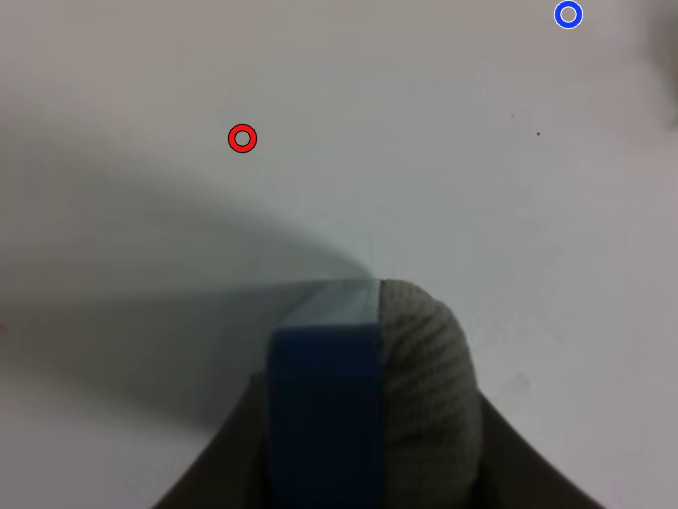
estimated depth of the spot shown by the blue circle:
20.8 cm.
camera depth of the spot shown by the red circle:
17.0 cm.
